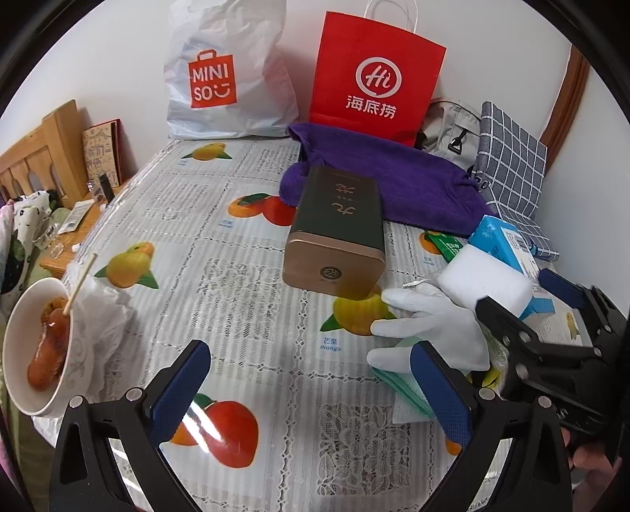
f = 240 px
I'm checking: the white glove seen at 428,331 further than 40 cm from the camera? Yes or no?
no
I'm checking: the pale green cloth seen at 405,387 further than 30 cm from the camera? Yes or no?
no
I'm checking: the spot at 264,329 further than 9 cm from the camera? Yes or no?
yes
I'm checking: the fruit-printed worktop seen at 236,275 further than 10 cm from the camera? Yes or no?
yes
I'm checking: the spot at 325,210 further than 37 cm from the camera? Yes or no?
no
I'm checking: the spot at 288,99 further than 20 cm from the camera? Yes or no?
yes
